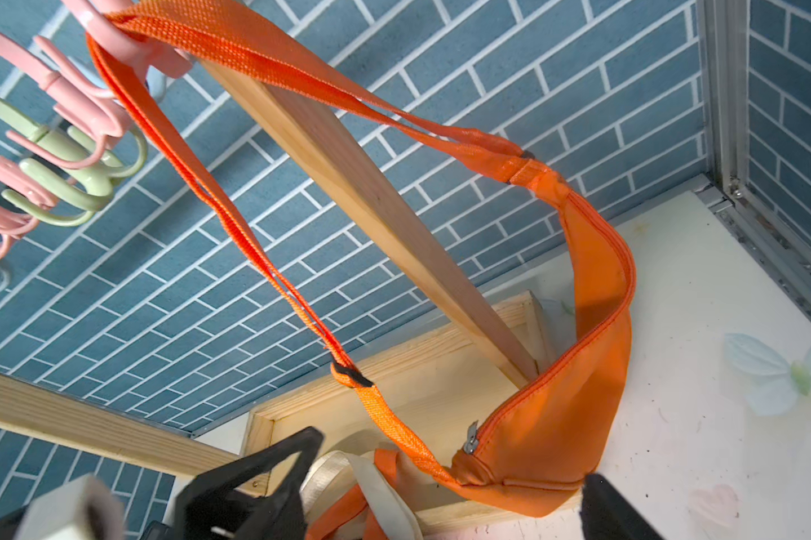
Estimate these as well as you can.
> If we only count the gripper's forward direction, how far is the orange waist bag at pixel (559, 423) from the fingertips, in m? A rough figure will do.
0.17 m.
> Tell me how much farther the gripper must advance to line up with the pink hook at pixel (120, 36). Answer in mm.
99 mm.
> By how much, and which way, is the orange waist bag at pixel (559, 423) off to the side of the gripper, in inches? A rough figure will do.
4 in to the right.
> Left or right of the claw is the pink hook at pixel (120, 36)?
Left.
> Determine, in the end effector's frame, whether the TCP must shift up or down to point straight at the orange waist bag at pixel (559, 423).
Down.
